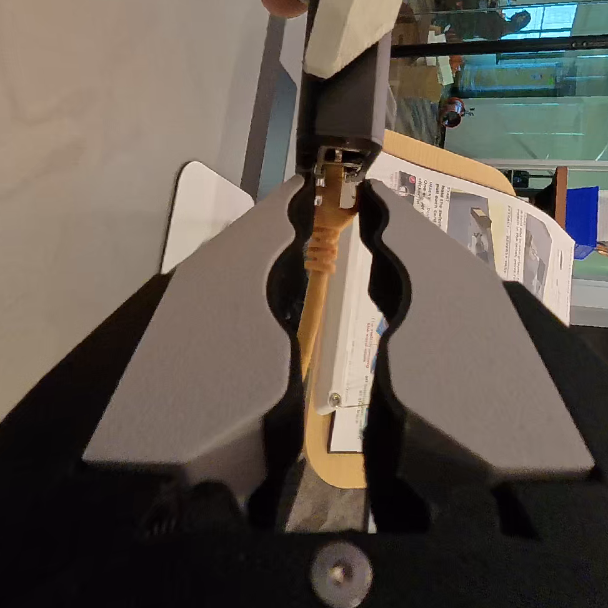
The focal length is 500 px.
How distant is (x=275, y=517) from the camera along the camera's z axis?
52.8 cm

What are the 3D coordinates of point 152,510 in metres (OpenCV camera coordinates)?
(-0.017, 0.023, 0.065)

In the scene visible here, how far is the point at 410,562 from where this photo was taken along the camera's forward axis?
0.055 m

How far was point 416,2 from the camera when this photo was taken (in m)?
4.500

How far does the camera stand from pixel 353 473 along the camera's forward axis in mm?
477

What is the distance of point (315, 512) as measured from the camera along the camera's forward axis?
3.453 meters

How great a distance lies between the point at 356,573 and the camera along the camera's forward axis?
0.056 m

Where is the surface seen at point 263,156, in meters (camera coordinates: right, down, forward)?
(-0.051, -0.201, 0.651)

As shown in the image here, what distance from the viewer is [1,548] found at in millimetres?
62

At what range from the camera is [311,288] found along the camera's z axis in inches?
5.43

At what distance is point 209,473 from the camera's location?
0.227 ft
